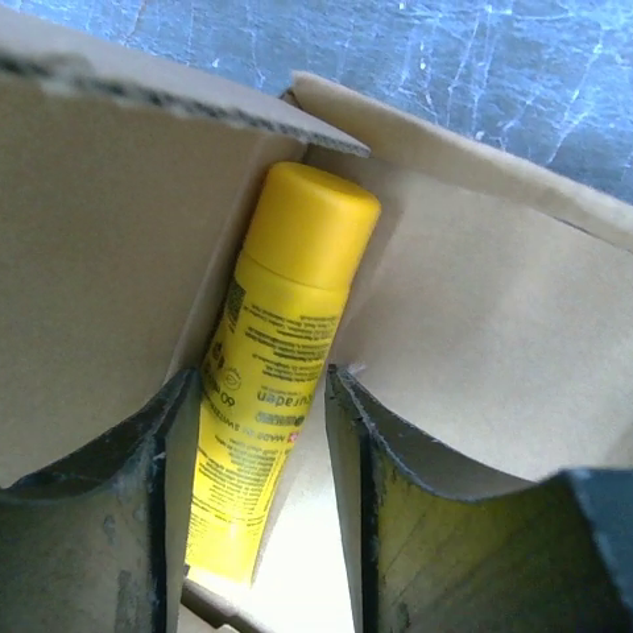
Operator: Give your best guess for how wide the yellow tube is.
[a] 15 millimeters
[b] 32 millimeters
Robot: [b]
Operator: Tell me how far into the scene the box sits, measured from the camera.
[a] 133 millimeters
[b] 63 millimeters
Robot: [a]
